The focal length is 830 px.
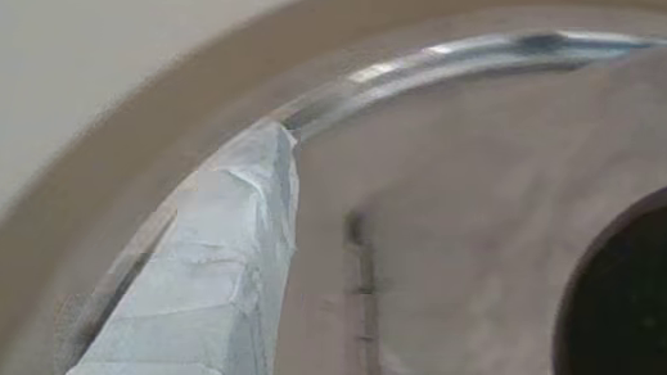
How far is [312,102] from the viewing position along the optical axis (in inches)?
8.07

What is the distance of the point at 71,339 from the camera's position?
182mm

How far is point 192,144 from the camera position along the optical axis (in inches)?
8.07

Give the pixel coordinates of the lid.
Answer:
(465, 258)

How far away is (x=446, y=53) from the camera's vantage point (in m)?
0.205

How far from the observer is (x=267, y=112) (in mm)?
206

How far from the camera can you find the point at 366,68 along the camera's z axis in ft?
0.675

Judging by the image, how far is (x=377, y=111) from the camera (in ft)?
0.666
